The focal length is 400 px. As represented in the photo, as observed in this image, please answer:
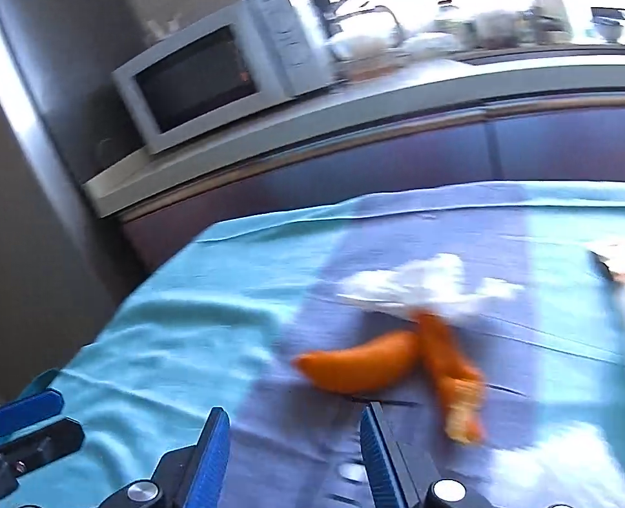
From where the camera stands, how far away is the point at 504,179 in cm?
59.8

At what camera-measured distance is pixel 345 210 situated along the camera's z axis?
40.7 centimetres

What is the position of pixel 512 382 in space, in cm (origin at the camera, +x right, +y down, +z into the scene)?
(10.4, 6.2, 17.7)

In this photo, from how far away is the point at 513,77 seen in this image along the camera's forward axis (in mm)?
519

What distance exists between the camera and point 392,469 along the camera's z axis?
7.9 cm

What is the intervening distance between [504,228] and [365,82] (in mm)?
599

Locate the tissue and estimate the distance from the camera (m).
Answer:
(419, 280), 0.223 m

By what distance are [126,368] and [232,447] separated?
0.156 metres

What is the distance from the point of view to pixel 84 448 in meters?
0.229

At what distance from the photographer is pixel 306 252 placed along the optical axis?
14.50 inches

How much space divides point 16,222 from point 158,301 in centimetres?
58.0

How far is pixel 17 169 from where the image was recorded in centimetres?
61.4

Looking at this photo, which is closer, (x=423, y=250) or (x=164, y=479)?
(x=164, y=479)

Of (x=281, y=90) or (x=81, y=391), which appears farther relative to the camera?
(x=281, y=90)

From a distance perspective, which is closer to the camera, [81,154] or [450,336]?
[450,336]

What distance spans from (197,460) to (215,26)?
84.4 centimetres

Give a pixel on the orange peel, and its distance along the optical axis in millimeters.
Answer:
[360, 368], 197 millimeters

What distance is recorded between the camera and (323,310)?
284mm

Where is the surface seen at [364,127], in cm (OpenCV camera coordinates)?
(8.3, -20.4, 60.9)
